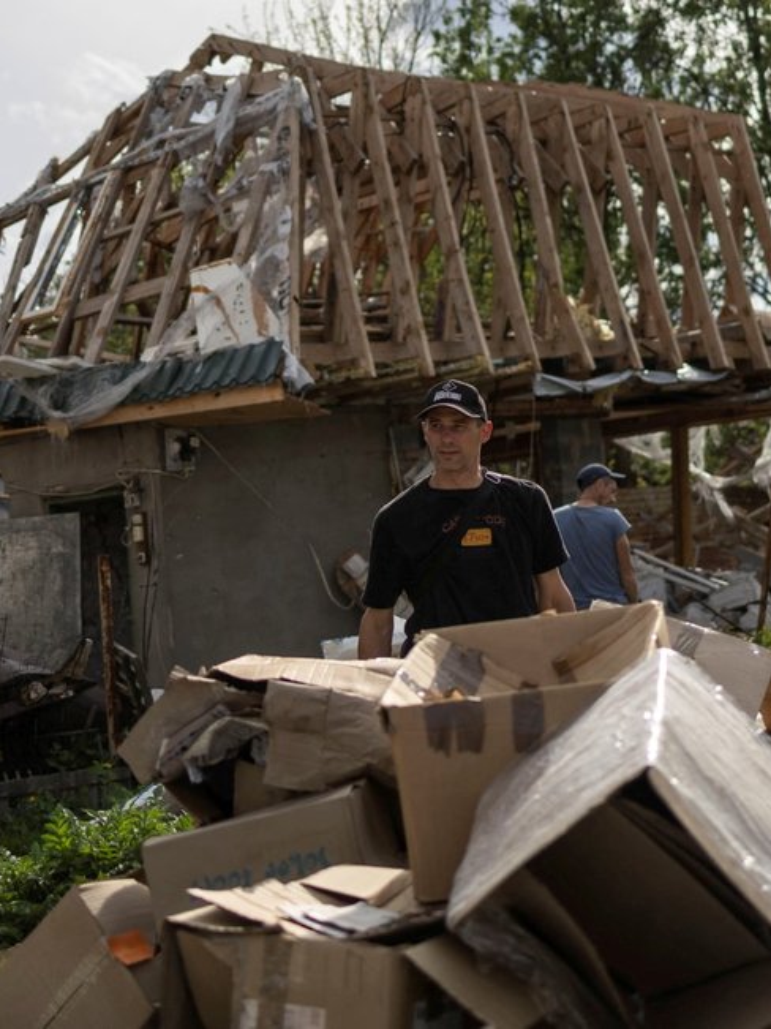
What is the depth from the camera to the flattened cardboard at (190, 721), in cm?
413.3
